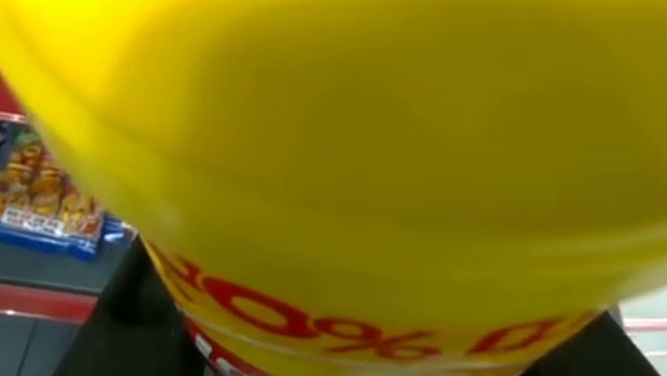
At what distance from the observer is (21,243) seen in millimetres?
629

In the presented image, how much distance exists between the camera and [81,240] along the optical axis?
24.88 inches

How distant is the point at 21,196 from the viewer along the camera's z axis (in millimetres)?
636

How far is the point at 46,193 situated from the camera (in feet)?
2.113

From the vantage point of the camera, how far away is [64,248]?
630 millimetres
